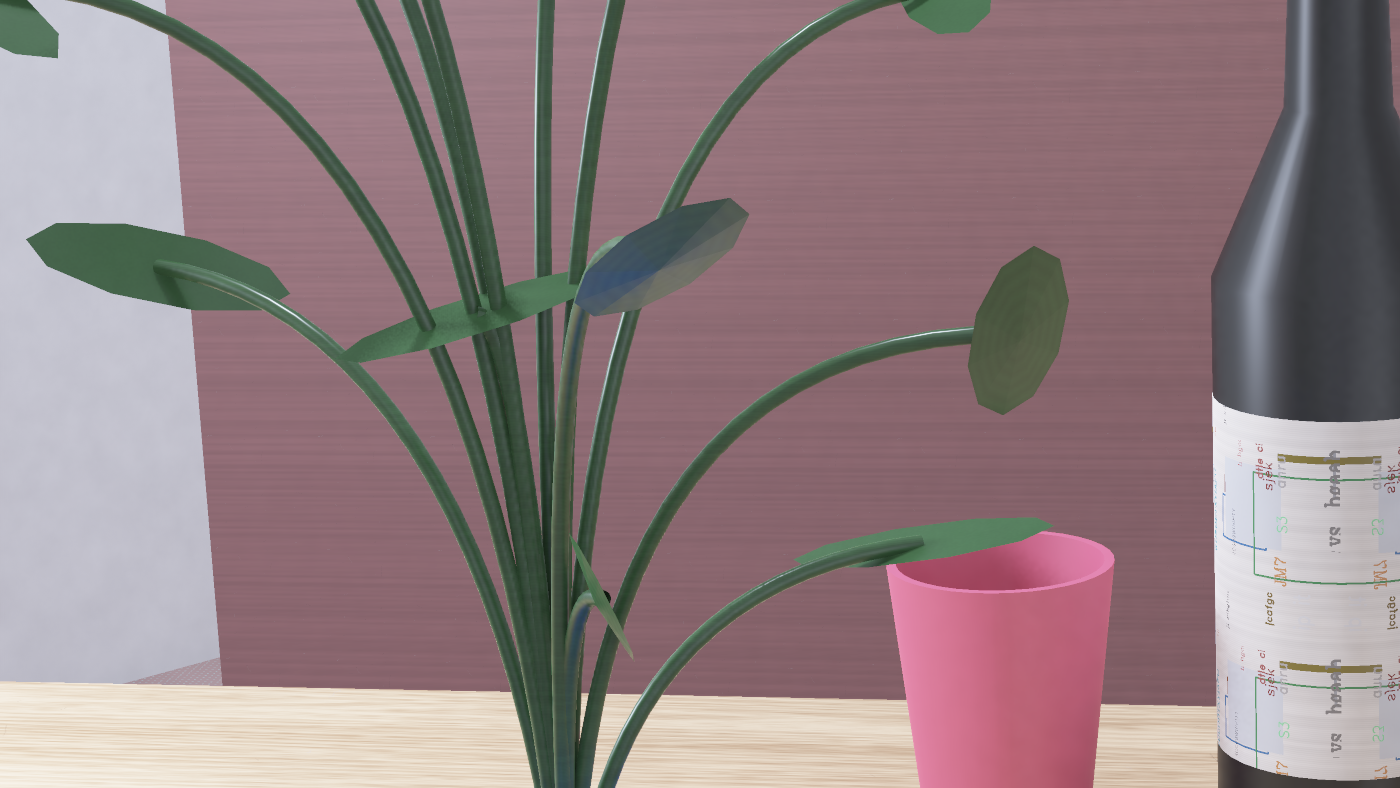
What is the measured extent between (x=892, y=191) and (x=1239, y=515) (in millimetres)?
550

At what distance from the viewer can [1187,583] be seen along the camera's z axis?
5.118 feet

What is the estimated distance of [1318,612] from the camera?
1004 mm

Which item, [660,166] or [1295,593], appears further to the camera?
[660,166]

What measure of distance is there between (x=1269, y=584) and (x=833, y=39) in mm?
578

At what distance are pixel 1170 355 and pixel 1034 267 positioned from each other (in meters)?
0.831

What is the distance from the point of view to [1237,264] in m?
1.004

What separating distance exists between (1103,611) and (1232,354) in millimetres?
94

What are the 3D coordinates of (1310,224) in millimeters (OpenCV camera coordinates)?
(177, -49, 988)

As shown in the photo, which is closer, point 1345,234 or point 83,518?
point 1345,234

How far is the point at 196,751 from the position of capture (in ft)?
3.988

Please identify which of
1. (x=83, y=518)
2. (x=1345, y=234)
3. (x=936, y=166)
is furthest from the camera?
(x=83, y=518)

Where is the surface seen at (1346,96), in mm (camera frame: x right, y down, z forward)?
(188, -87, 990)

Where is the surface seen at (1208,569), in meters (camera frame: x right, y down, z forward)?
(0.233, 0.080, 1.556)

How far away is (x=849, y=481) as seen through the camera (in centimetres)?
158.2

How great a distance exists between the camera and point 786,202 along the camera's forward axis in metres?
1.557

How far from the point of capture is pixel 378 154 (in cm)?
159.3

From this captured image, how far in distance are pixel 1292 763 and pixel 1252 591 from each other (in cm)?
5.3

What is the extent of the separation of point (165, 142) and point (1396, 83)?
285.0 centimetres

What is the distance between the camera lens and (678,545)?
160.7 cm

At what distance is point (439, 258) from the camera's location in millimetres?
1598

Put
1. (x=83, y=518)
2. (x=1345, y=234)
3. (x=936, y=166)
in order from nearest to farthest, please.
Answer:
(x=1345, y=234) → (x=936, y=166) → (x=83, y=518)

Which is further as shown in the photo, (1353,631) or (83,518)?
(83,518)
